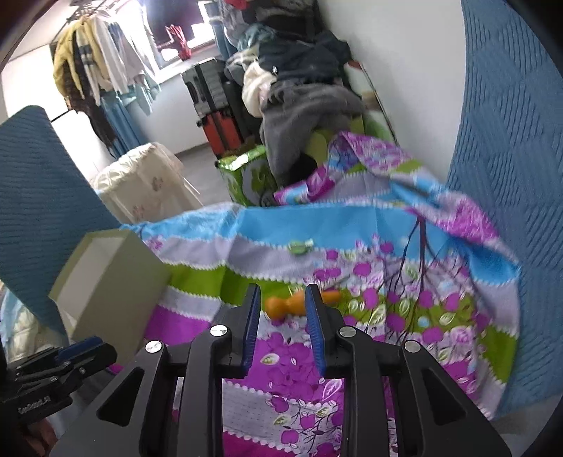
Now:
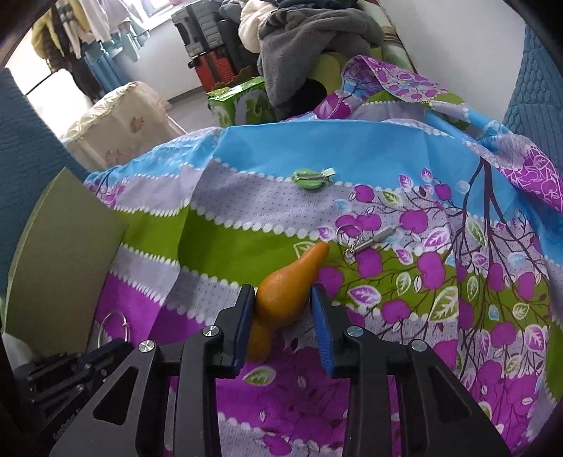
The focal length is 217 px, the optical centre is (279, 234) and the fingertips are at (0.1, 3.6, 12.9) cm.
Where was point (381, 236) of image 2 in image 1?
[340, 280]
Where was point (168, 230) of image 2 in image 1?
[208, 278]
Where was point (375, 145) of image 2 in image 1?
[341, 220]
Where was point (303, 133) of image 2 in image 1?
[295, 215]
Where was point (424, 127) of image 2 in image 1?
[376, 203]
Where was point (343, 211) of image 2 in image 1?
[318, 266]
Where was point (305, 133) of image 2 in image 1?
[296, 215]
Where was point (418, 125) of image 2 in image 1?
[372, 203]
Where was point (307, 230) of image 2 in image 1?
[296, 278]
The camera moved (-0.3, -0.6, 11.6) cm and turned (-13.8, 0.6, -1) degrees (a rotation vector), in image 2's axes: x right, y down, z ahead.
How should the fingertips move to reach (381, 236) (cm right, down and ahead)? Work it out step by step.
Match in image 1: (340, 280)
Lens distortion: too large to triangulate
Depth by eye ~ 14.5 cm
Right of the camera ~ 7.4 cm
Down from the camera ~ 0.1 cm
Offset = (right, down, depth) - fingertips = (7.4, 0.1, 14.5) - (0.1, 3.6, 12.9) = (7.3, -3.5, 1.6) cm
Would closing now pinch that exact spot? no
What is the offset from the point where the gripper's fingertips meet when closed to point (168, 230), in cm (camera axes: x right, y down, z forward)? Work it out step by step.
Match in image 1: (208, 278)
Lens distortion: too large to triangulate
Depth by eye ~ 18.7 cm
Right of the camera ~ -10.7 cm
Down from the camera ~ -0.4 cm
Offset = (right, down, depth) - fingertips = (-10.7, -0.4, 18.7) - (0.1, 3.6, 12.9) = (-10.8, -4.0, 5.8) cm
Would closing now pinch that exact spot? no
